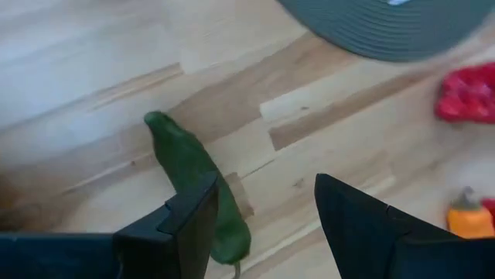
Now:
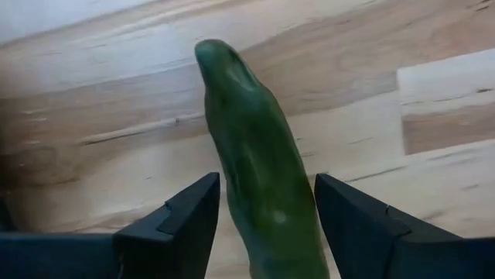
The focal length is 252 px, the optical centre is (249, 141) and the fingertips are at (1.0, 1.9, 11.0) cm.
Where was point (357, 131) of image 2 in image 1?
[246, 143]
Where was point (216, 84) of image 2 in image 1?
[157, 136]
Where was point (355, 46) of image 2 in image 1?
[233, 96]
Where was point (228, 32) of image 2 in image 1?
[157, 101]
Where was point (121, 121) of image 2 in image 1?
[90, 171]
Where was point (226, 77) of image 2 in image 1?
[165, 131]
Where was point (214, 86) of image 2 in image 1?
[156, 137]
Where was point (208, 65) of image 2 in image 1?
[154, 126]
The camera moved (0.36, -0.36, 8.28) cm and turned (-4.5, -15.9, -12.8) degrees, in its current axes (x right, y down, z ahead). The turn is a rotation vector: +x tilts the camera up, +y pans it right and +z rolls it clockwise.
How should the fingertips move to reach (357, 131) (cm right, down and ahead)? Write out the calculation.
In image 1: (246, 143)
Lens distortion: small
Corrected for the turn = (246, 143) rotated by (4.5, 15.9, 12.8) degrees = (319, 130)
Shift in x = 319 - 357 = -38 px
Pixels from centre = 319 - 249 = 70 px
Depth = (focal length * move right - pixels from centre * move ahead) / shift = (252 * 0.36 - 70 * 8.28) / (-38) = (90.72 - 579.6) / (-38) = -488.88 / (-38) = 12.9 cm
Right of the camera = (x - centre x) * depth / focal length = (357 - 249) * 12.9 / 252 = 5.5 cm
Down from the camera = (y - centre y) * depth / focal length = (131 - 141) * 12.9 / 252 = -0.5 cm
Offset = (right, down, depth) - fingertips = (5.5, -0.5, 12.9) - (1.0, 1.9, 11.0) = (4.5, -2.4, 1.9) cm
Is that point where the fingertips would close? no
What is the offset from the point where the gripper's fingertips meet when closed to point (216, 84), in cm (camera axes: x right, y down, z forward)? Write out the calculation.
In image 1: (157, 136)
Lens distortion: small
Corrected for the turn = (157, 136) rotated by (4.5, 15.9, 12.8) degrees = (235, 105)
Shift in y = 105 - 84 = 21 px
Pixels from centre = 105 - 141 = -36 px
Depth = (focal length * move down - pixels from centre * move ahead) / shift = (252 * (-0.36) - (-36) * 8.28) / 21 = (-90.72 - (-298.08)) / 21 = 207.36 / 21 = 9.9 cm
Right of the camera = (x - centre x) * depth / focal length = (216 - 249) * 9.9 / 252 = -1.3 cm
Down from the camera = (y - centre y) * depth / focal length = (84 - 141) * 9.9 / 252 = -2.2 cm
Offset = (right, down, depth) - fingertips = (-1.3, -2.2, 9.9) - (1.0, 1.9, 11.0) = (-2.3, -4.1, -1.1) cm
Is that point where the fingertips would close? no
